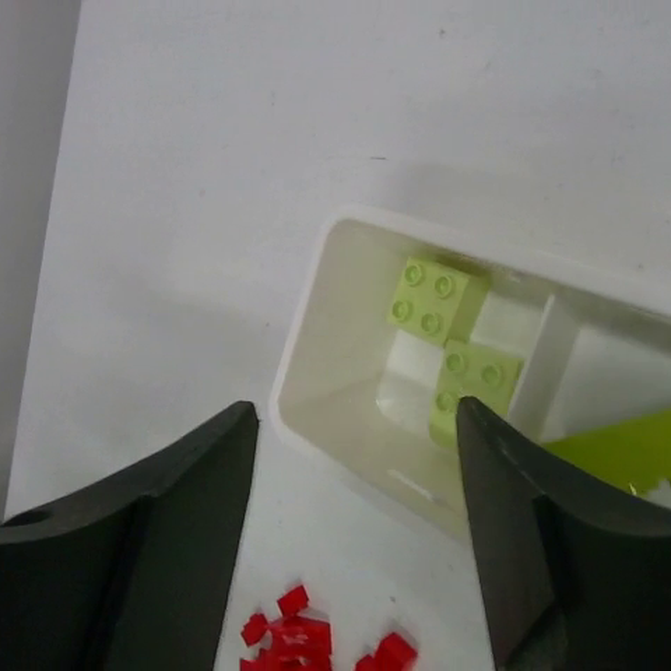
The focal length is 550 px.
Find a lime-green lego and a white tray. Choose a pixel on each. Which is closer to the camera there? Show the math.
Lime-green lego: at (436, 301), depth ≈ 22.5 cm
White tray: at (614, 348), depth ≈ 20.2 cm
Compare the depths: 20.2 < 22.5
Answer: white tray
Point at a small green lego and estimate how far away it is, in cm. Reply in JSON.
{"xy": [480, 371], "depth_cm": 20.7}
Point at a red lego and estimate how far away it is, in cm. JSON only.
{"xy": [294, 601], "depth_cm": 28.9}
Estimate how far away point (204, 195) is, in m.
0.368
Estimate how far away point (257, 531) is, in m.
0.318
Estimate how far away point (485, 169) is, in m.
0.242
